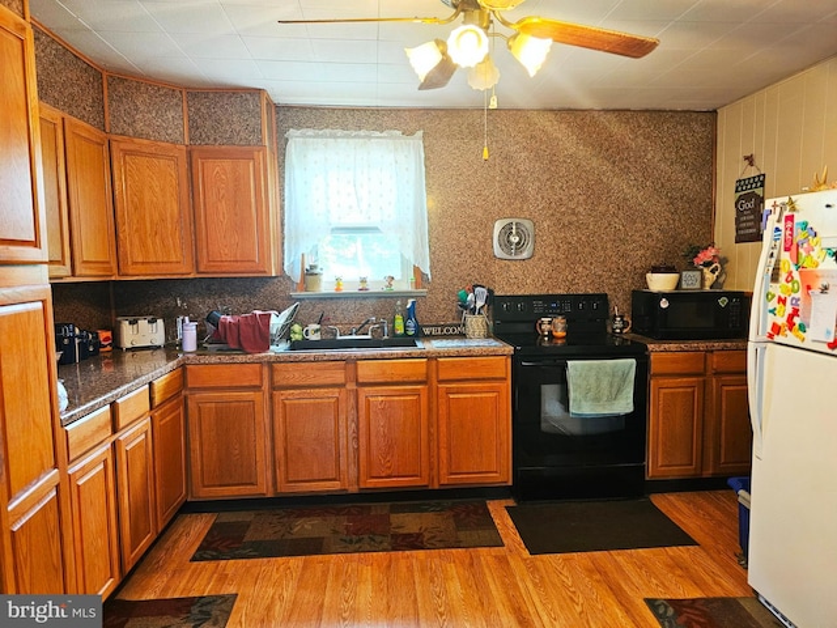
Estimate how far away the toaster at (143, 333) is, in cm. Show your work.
Opposite edges: (114, 334), (165, 332)
Real size ≈ 29.2 cm
Apparent size = √((165 - 114)² + (334 - 332)²) = 51 px
Focal length ≈ 530 px
Depth = focal length × real size / apparent size = 530 × 29.2 / 51 = 303.5 cm
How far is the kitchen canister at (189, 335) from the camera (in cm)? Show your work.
Opposite edges: (189, 321), (189, 352)
Real size ≈ 17.5 cm
Apparent size = 352 - 321 = 31 px
Depth = focal length × real size / apparent size = 530 × 17.5 / 31 = 299.2 cm
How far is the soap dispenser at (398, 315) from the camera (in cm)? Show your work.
Opposite edges: (399, 299), (398, 336)
Real size ≈ 23.8 cm
Apparent size = √((399 - 398)² + (336 - 299)²) = 37 px
Depth = focal length × real size / apparent size = 530 × 23.8 / 37 = 340.9 cm
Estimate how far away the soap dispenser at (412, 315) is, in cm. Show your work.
Opposite edges: (412, 298), (412, 337)
Real size ≈ 24.9 cm
Apparent size = 337 - 298 = 39 px
Depth = focal length × real size / apparent size = 530 × 24.9 / 39 = 338.4 cm
